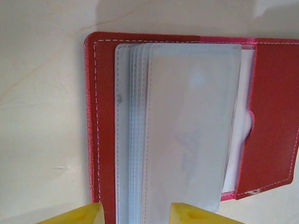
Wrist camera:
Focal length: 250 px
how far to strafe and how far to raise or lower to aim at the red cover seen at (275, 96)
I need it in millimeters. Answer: Move 88 mm to the right and 19 mm up to align with the red cover seen at (275, 96).
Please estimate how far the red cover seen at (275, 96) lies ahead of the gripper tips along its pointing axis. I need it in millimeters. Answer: About 79 mm.
